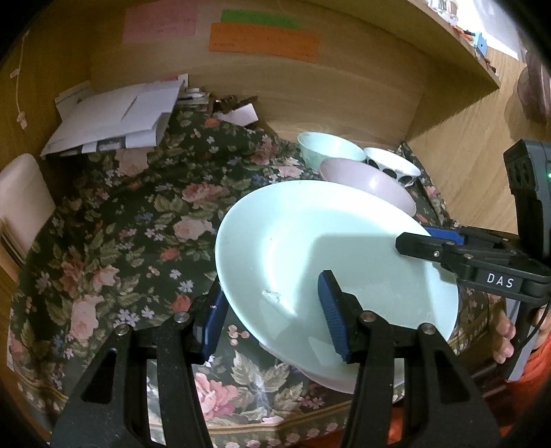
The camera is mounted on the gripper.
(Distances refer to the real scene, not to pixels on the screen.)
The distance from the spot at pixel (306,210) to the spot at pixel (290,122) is 31.9 cm.
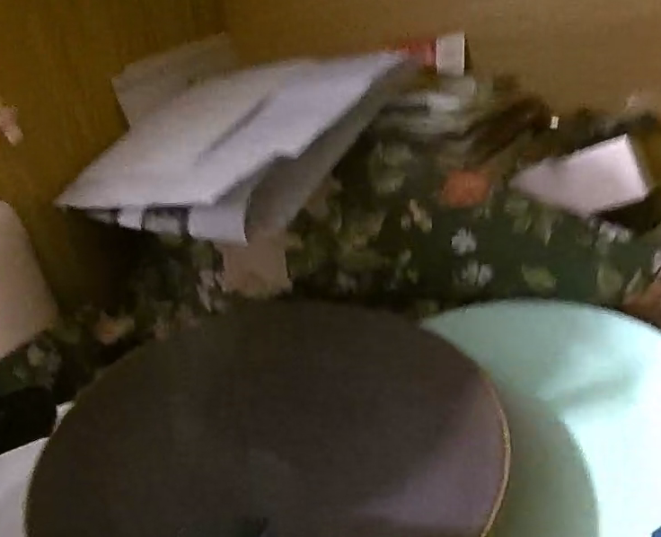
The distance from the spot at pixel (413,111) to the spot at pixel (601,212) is 11.3 cm.
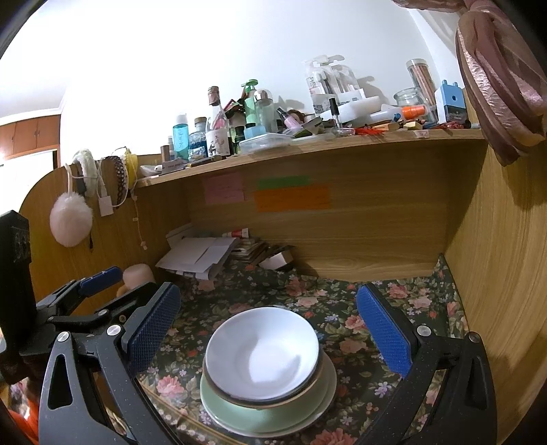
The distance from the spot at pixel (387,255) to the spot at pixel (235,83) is 64.8 cm.
